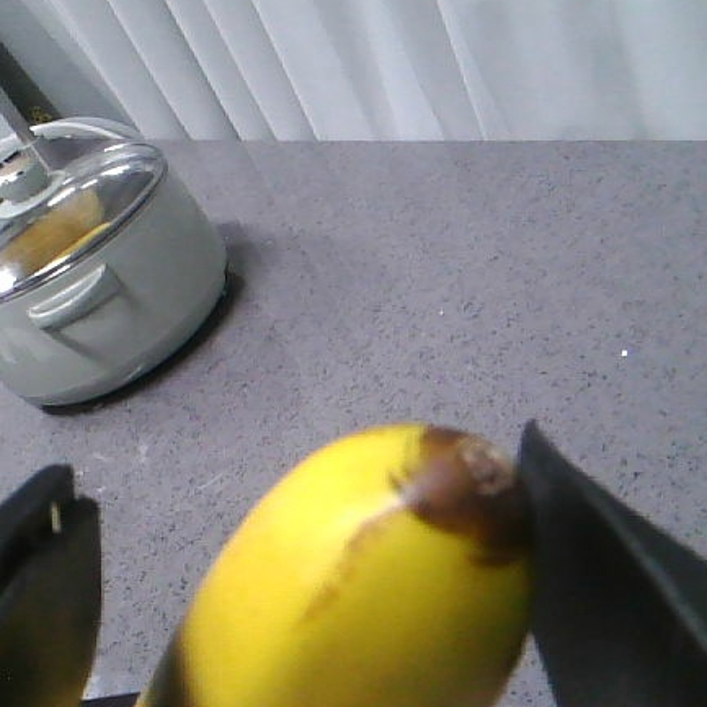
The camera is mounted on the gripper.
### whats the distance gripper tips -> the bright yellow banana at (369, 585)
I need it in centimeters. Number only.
3.1

